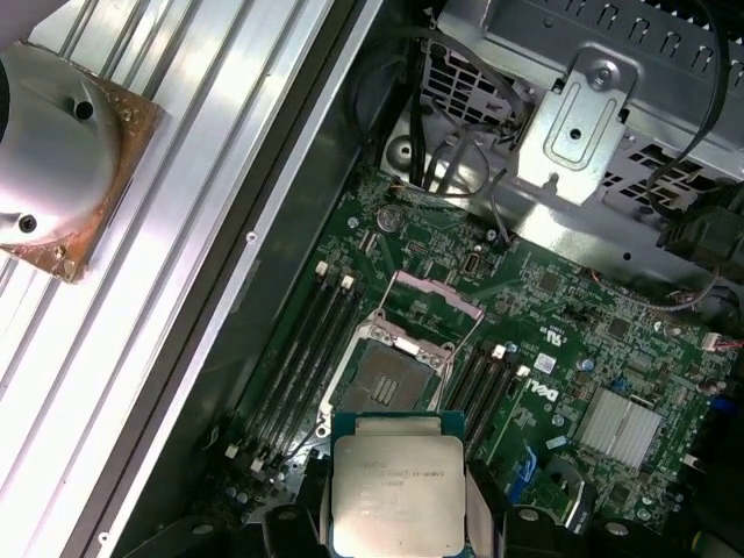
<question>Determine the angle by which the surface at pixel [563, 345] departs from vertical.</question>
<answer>89°</answer>
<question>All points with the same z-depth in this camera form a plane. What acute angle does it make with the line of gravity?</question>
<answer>85°</answer>
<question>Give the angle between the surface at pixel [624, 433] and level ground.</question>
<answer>4°</answer>
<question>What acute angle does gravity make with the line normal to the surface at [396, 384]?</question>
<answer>3°</answer>
